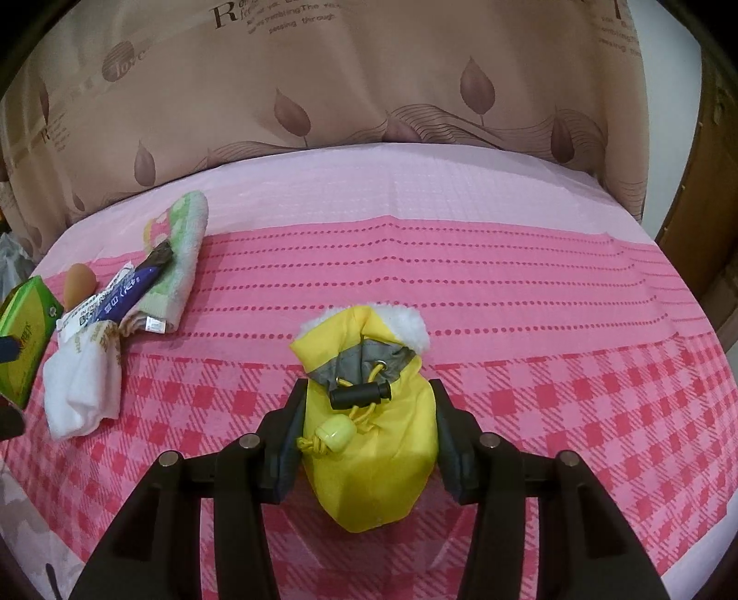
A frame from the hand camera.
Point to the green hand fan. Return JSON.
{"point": null}

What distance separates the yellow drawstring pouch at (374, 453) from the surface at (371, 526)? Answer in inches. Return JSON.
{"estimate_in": 1.2}

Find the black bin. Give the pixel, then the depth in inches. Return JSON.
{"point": null, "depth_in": null}

